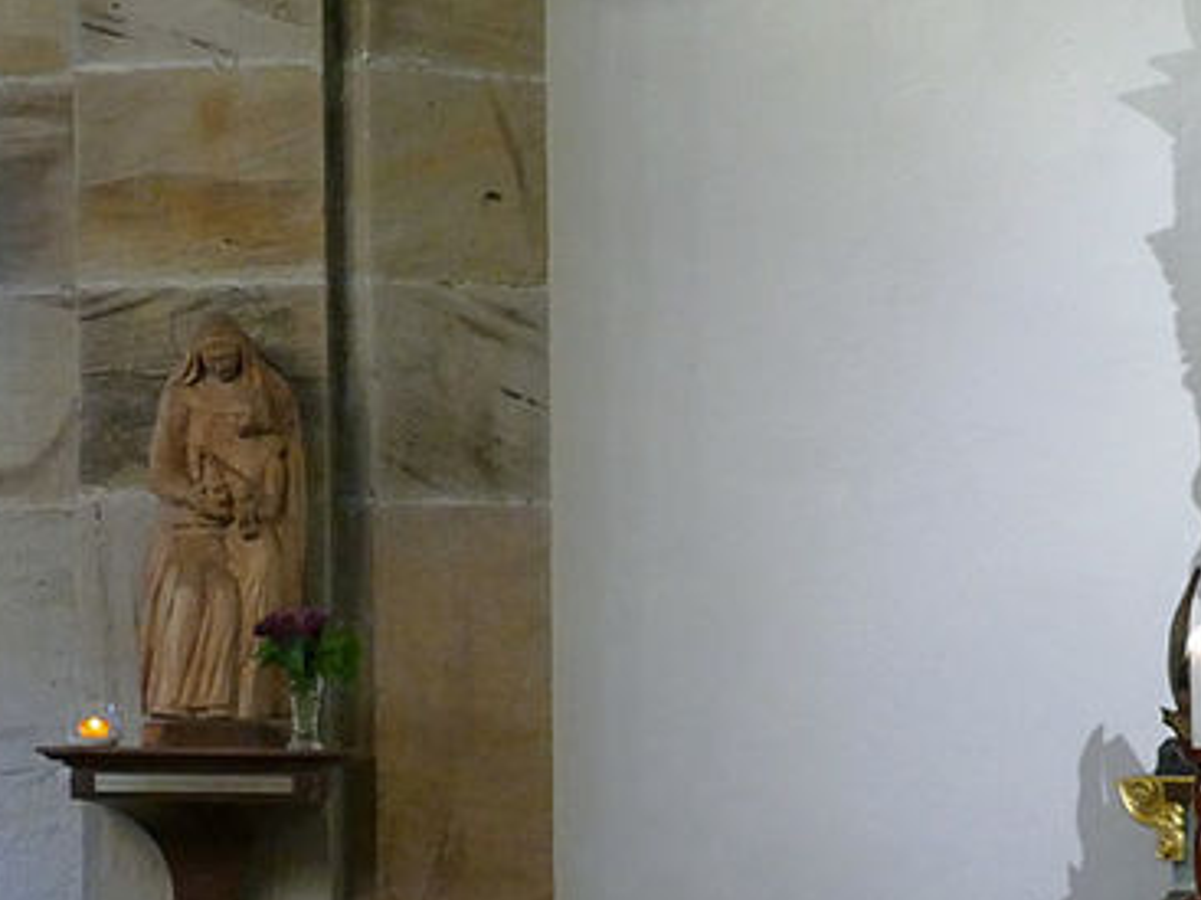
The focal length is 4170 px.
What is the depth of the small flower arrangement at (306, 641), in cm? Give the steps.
Edges: (254, 645), (359, 645)
Actual span ≈ 18.8 cm
Apparent span = 359 - 254 = 105 px
Depth = focal length × actual span / apparent span = 4170 × 18.8 / 105 = 746.6 cm
